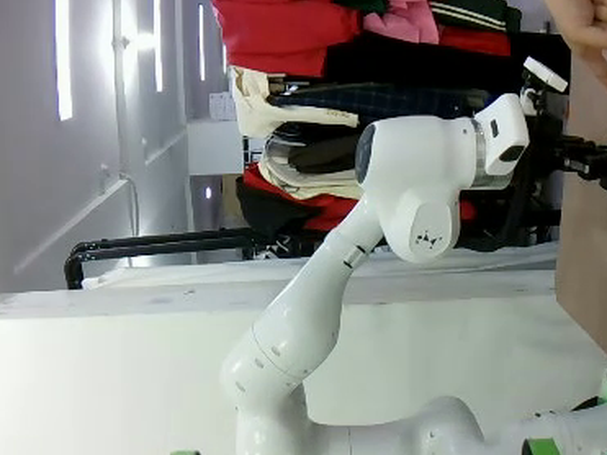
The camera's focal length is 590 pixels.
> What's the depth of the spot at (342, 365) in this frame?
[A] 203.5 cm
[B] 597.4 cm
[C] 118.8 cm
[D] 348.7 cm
[A]
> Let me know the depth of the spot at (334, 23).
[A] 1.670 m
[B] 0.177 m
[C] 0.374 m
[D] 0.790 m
[A]
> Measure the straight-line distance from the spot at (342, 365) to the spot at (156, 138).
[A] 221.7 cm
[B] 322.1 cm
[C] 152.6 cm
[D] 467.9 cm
[B]
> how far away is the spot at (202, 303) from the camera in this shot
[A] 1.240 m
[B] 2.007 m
[B]
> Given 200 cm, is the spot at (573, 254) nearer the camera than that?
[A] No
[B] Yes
[B]
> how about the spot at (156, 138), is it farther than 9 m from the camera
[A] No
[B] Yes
[A]
